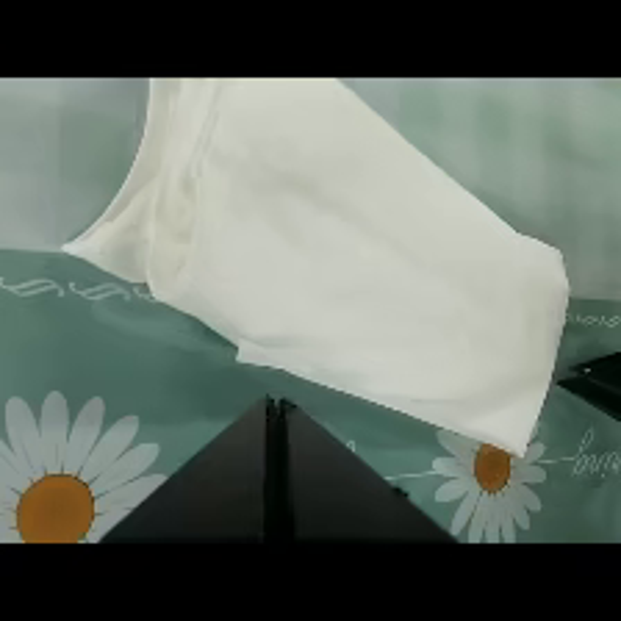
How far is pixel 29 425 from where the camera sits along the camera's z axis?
12.89 inches

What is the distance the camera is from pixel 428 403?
449 mm

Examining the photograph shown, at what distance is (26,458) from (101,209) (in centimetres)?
13.4

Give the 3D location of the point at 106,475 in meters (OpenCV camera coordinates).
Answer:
(-0.095, 0.080, 0.345)

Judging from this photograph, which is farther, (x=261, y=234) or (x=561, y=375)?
(x=561, y=375)

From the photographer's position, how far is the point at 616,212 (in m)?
0.59

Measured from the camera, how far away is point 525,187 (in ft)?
1.74

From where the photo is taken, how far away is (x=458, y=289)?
1.530ft

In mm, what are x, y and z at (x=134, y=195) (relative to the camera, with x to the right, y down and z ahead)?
(-85, -69, 366)

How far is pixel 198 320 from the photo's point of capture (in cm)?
37.9

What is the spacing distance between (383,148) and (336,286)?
0.10m

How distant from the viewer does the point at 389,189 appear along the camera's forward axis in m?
0.45

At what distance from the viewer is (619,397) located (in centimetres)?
50.1

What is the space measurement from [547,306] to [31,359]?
35.3 centimetres

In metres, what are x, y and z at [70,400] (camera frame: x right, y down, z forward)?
(-0.111, 0.040, 0.339)

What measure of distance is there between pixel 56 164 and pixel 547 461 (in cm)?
41.2

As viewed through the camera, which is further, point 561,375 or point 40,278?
point 561,375

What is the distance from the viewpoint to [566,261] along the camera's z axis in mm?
549

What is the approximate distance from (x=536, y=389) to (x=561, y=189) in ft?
0.60

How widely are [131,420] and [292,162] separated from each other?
0.611ft

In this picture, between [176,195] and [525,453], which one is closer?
[176,195]
